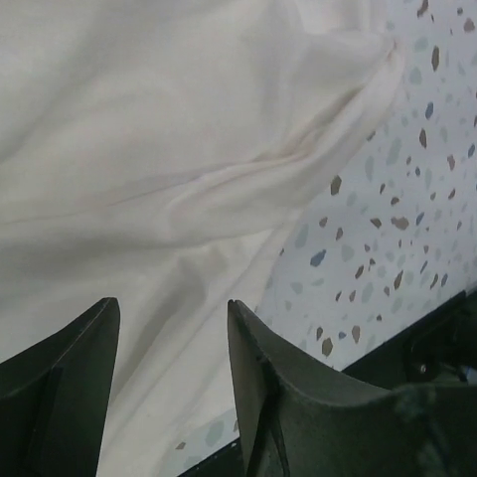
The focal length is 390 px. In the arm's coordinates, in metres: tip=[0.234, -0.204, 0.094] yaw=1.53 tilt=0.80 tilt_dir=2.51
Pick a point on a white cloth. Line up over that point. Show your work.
White cloth: at (143, 146)
Spot straight below the gripper: (102, 258)
Gap right in the image ≈ 0.026 m
Gap up in the image ≈ 0.062 m
Image right, in the arm's axes = (cos(yaw), sin(yaw)) = (cos(1.53), sin(1.53)) = (0.041, 0.999)
Image up, in the arm's axes = (-sin(yaw), cos(yaw)) = (-0.999, 0.041)
Move = gap right × image right + gap up × image up = 0.026 × (0.041, 0.999) + 0.062 × (-0.999, 0.041) = (-0.061, 0.029) m
Goal = tip + move = (0.234, -0.204) + (-0.061, 0.029) = (0.173, -0.175) m
Length of the move = √((-0.061)² + 0.029²) = 0.068 m
Already lined up (within 0.02 m)? 0.068 ≥ 0.02, so no
